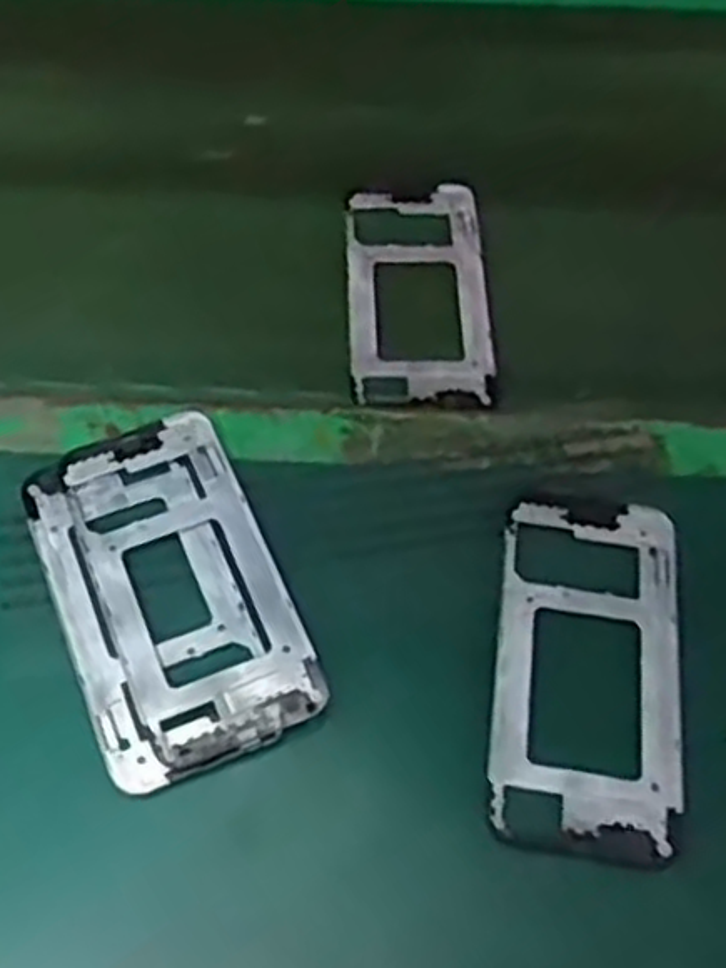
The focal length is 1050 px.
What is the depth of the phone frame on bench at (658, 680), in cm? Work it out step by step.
Edge pixels: (592, 507), (578, 851)
True span ≈ 14.5 cm
Apparent span = √((592 − 578)² + (851 − 507)²) = 344 px
Distance from the camera = focal length × true span ÷ apparent span = 1050 × 14.5 ÷ 344 = 44.3 cm
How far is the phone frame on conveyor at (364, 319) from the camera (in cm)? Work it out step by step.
Edge pixels: (388, 193), (406, 403)
True span ≈ 11.3 cm
Apparent span = √((406 − 388)² + (403 − 193)²) = 211 px
Distance from the camera = focal length × true span ÷ apparent span = 1050 × 11.3 ÷ 211 = 56.2 cm
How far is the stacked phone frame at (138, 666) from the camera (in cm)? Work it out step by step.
Edge pixels: (101, 439), (231, 759)
True span ≈ 14.9 cm
Apparent span = √((231 − 101)² + (759 − 439)²) = 345 px
Distance from the camera = focal length × true span ÷ apparent span = 1050 × 14.9 ÷ 345 = 45.3 cm
